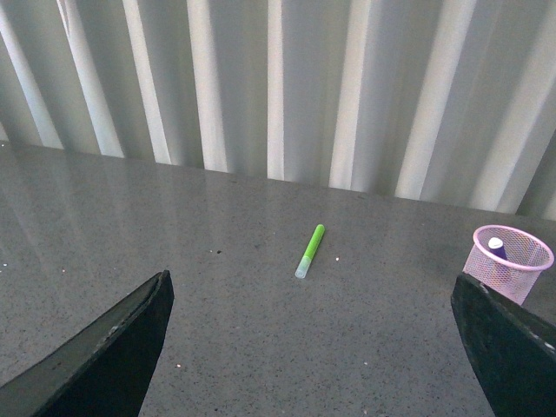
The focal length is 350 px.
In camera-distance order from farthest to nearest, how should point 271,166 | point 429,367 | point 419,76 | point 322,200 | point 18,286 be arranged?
1. point 271,166
2. point 322,200
3. point 419,76
4. point 18,286
5. point 429,367

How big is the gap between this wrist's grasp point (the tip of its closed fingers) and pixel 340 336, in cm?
35.0

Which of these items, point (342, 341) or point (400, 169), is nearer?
point (342, 341)

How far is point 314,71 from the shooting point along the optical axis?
658 mm

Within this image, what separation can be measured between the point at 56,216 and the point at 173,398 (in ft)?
1.468

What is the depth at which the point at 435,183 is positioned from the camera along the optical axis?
0.712 metres

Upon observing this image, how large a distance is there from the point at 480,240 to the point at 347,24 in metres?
0.408

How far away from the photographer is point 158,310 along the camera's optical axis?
0.292ft

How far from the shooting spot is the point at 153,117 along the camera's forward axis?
2.528ft

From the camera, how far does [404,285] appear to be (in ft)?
1.649

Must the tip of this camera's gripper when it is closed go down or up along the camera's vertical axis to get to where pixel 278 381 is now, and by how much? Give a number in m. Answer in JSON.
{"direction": "down", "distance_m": 0.158}

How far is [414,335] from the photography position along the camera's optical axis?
42.6cm

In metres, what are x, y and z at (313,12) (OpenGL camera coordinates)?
(0.062, 0.349, -0.598)

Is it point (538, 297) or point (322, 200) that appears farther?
point (322, 200)

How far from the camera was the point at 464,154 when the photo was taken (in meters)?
0.686

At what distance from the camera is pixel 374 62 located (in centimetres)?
59.7

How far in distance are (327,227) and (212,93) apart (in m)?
0.353

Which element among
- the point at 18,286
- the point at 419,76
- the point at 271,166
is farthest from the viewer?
the point at 271,166

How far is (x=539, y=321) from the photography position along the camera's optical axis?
80mm

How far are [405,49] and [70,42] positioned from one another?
0.673m

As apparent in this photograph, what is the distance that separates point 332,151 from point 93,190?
19.94 inches

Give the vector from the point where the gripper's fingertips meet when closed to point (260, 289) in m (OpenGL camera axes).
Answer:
(-0.033, -0.085, -0.384)

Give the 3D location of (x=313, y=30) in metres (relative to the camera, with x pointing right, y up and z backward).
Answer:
(0.064, 0.327, -0.616)

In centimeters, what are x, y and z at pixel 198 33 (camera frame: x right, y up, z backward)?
(-14.7, 33.4, -63.8)

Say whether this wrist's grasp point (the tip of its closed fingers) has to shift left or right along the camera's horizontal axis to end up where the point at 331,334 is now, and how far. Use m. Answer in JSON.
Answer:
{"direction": "right", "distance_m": 0.057}

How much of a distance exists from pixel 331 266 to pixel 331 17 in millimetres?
427
